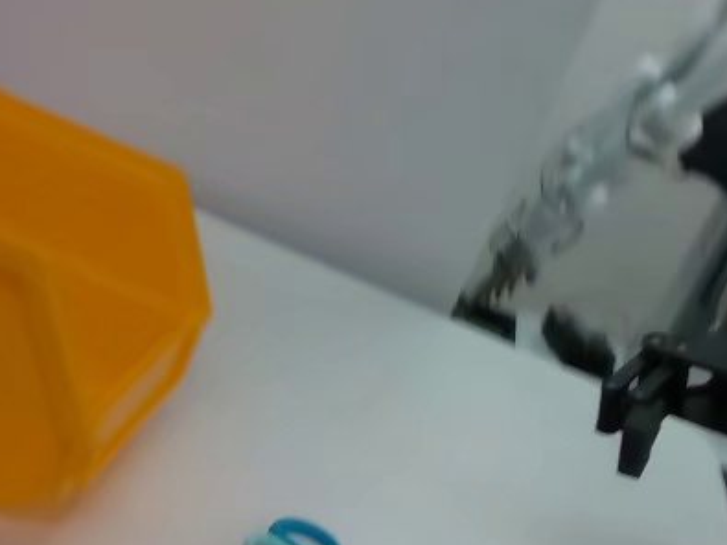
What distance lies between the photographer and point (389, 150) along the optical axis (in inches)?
32.12

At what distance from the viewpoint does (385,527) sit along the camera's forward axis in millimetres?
533

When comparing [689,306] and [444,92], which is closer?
[444,92]

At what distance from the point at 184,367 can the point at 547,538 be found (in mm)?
209

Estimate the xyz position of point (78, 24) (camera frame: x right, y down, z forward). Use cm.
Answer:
(-20.1, -17.5, 81.9)

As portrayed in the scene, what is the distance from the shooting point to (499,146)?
80.7cm

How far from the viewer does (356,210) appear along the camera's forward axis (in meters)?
0.833

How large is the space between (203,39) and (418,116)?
161 mm

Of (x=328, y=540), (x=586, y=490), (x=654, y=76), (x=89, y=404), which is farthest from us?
(x=654, y=76)

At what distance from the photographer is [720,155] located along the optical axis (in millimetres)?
1914

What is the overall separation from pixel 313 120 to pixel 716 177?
4.229 feet

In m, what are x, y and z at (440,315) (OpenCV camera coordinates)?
(0.059, 0.033, 0.855)

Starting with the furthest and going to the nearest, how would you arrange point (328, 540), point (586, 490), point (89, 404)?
1. point (586, 490)
2. point (328, 540)
3. point (89, 404)

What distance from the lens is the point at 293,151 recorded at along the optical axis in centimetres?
82.5

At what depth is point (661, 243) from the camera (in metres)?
2.376

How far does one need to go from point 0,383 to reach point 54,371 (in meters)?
0.023

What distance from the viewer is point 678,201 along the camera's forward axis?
7.680ft

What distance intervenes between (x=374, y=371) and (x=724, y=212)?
1.509 metres

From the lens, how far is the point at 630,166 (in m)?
1.900

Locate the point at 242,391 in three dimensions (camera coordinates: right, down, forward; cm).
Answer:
(-6.5, 6.3, 60.1)

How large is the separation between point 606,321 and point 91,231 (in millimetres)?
2046

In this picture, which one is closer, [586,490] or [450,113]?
[586,490]
